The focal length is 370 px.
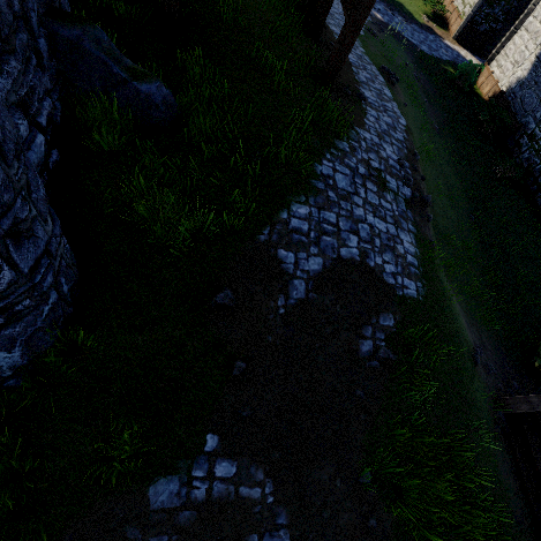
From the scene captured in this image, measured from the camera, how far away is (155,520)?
191 inches

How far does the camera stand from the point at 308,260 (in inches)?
263

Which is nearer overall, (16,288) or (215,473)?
(16,288)

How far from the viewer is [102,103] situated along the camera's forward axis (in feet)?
21.6

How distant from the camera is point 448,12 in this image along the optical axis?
87.9ft

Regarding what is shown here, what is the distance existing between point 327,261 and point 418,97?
49.2 feet

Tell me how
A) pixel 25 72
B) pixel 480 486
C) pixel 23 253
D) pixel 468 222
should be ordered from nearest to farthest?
1. pixel 23 253
2. pixel 25 72
3. pixel 480 486
4. pixel 468 222

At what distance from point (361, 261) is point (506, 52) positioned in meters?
22.9

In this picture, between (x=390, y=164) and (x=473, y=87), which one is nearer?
(x=390, y=164)

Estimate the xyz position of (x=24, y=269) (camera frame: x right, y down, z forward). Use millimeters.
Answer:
(-2646, 14, 4256)

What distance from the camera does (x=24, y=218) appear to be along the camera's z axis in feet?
13.7

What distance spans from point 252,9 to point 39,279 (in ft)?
28.9

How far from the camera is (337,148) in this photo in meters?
8.18

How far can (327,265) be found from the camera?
6764 millimetres

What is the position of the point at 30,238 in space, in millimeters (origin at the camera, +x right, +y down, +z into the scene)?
(-2600, -327, 4306)

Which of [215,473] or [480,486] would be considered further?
[480,486]

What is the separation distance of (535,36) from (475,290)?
17.6 m

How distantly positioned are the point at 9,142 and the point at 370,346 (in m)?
5.66

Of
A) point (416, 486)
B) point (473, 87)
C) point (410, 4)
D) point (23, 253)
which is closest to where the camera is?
point (23, 253)

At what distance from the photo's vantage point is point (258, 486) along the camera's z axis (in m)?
5.29

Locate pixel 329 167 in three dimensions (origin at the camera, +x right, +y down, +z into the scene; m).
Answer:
(1.27, -2.09, 7.75)

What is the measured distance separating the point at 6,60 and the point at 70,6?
3734 millimetres

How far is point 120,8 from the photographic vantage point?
7.94 meters
